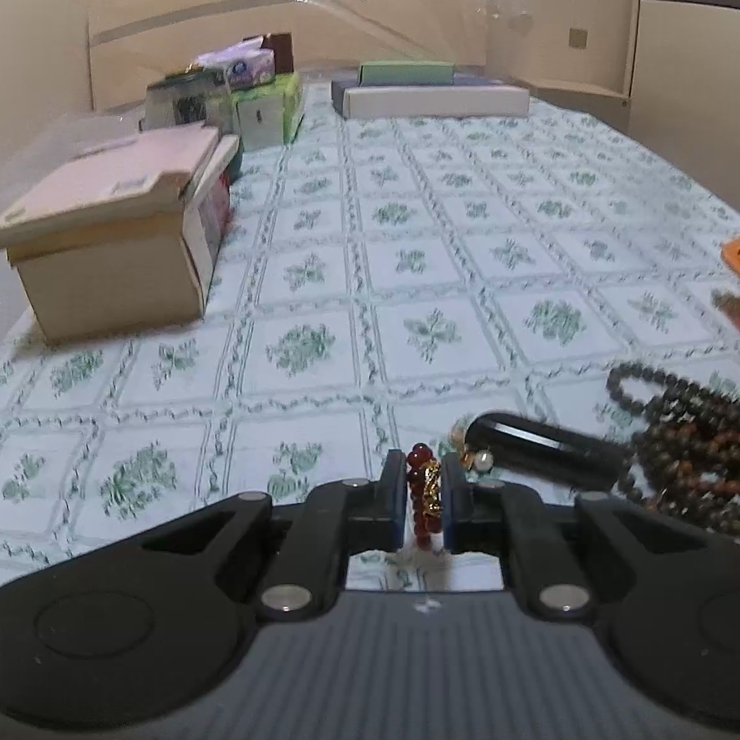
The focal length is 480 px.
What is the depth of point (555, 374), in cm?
27.6
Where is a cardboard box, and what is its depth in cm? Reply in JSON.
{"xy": [115, 255], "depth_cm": 27.5}
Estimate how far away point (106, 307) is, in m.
0.29
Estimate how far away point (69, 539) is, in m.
0.17
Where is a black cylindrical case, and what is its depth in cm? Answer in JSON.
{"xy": [542, 446], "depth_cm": 21.1}
